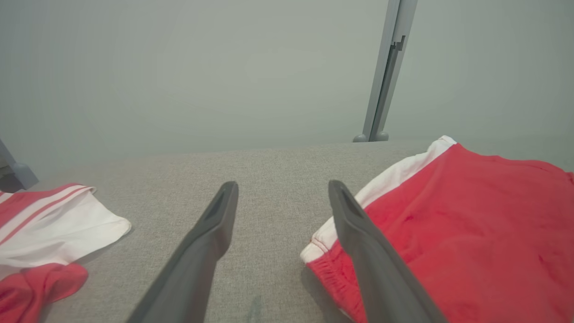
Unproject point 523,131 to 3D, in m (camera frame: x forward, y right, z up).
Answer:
(0.770, 0.833, 0.108)

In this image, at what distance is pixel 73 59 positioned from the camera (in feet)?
1.578

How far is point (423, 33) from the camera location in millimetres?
574

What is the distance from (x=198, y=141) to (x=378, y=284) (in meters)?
0.626

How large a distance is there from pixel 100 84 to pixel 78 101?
0.233ft

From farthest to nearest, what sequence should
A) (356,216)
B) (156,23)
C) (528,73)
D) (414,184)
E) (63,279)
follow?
(528,73) > (156,23) > (414,184) > (63,279) > (356,216)

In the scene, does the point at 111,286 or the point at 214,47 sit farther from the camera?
the point at 214,47

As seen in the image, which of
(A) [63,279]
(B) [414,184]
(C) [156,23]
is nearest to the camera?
(A) [63,279]

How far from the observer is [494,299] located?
4.31 inches

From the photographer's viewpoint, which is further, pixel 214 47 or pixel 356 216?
pixel 214 47

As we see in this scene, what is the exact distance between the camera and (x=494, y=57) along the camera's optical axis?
62.3 cm

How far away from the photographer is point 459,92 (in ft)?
2.185

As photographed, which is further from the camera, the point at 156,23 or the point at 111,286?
the point at 156,23

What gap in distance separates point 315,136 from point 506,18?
1.913 ft

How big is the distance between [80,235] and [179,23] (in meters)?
0.462

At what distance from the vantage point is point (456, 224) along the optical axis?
0.191 metres

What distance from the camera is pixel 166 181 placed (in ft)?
0.933

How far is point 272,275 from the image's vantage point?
173 millimetres

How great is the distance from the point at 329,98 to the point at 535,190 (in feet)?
1.534

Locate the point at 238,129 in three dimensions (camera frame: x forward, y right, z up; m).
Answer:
(0.623, -0.130, 0.086)

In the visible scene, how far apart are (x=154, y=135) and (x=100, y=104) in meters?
0.132

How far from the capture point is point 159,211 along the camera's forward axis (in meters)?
0.236

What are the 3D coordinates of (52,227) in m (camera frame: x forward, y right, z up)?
(0.201, -0.218, -0.061)
